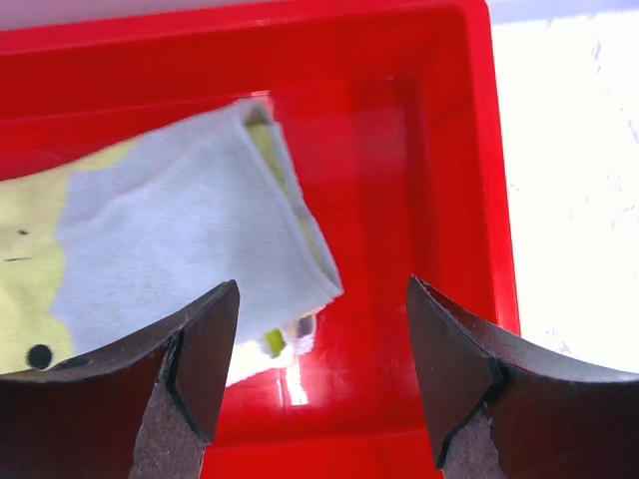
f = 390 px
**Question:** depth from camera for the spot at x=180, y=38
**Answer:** approximately 8.2 inches

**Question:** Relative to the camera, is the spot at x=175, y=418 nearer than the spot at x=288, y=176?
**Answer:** yes

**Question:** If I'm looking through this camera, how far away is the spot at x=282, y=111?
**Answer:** approximately 10.9 inches

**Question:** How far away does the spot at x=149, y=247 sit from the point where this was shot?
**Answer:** approximately 8.3 inches

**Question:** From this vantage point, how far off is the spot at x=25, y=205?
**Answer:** approximately 8.3 inches

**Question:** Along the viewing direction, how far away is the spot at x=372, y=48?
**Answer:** approximately 9.3 inches

